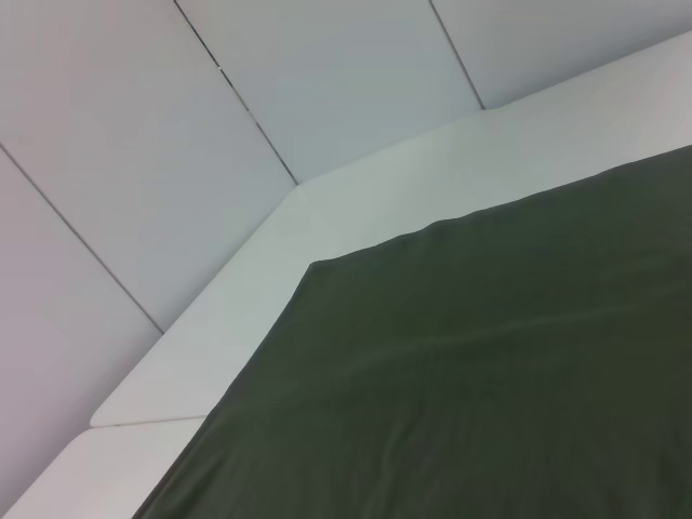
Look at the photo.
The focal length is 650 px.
Would you say the spot at pixel (336,470) or the spot at pixel (237,120) is farther from the camera?
Answer:
spot at pixel (237,120)
Length of the straight line joining the spot at pixel (237,120) and the spot at pixel (298,185) (m)? Leave out the unit.
Answer:
0.16
I'm trying to tell which is farther from the camera, the spot at pixel (517,415) or the spot at pixel (144,306).
Answer:
spot at pixel (144,306)
Quick one: depth of the spot at pixel (298,185) (m)? Leave out the unit.
Answer:
1.15
Determine whether the spot at pixel (309,400) or the spot at pixel (68,444) is closer to the camera.
Answer:
spot at pixel (309,400)
